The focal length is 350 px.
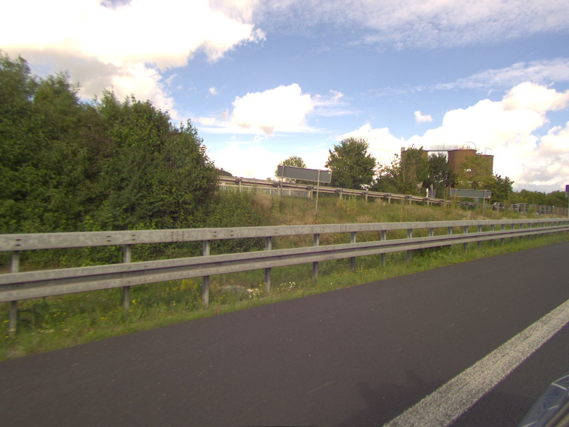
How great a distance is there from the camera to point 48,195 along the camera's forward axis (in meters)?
7.15

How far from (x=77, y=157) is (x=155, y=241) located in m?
3.91

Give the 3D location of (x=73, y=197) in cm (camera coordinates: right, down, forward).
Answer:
(-463, -34, 768)

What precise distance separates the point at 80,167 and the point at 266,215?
587 cm

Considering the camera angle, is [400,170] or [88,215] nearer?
[88,215]

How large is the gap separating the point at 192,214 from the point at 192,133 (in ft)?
7.54

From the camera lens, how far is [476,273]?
27.7ft

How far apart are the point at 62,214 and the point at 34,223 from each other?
2.28 ft

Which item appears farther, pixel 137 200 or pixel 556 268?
pixel 556 268

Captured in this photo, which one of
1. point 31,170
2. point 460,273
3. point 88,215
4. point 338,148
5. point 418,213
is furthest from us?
point 338,148

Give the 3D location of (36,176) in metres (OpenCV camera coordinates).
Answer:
(-5.02, -0.71, 7.05)

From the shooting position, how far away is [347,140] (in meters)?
41.7

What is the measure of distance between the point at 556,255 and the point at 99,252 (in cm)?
1397

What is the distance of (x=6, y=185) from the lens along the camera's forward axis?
6.74m

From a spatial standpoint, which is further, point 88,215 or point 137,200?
point 137,200

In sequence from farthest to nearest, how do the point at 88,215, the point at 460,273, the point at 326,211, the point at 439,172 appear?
the point at 439,172 → the point at 326,211 → the point at 460,273 → the point at 88,215

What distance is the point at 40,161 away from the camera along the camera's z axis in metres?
7.26

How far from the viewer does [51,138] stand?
26.1ft

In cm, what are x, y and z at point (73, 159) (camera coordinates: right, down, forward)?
(-470, -115, 776)

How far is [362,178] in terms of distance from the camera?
1636 inches

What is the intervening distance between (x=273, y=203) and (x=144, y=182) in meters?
6.07

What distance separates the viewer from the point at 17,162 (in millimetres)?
7228

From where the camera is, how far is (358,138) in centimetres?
4333
